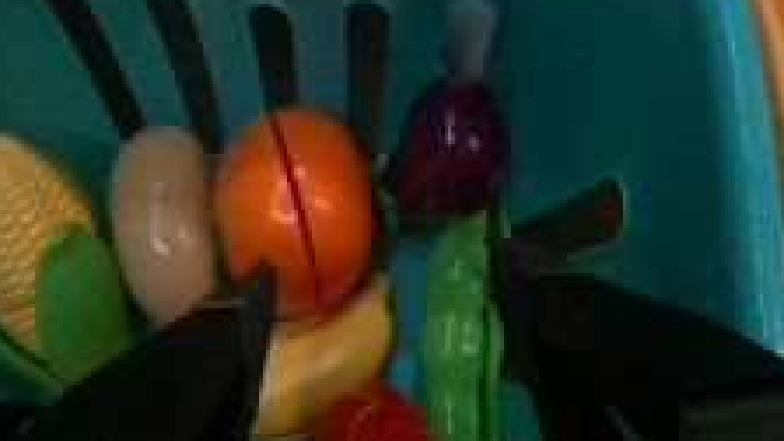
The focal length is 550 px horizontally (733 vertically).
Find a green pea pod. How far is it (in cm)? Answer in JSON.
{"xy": [463, 337], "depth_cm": 19.4}
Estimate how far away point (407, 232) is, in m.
0.204
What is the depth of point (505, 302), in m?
0.137
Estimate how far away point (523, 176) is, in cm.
19.7
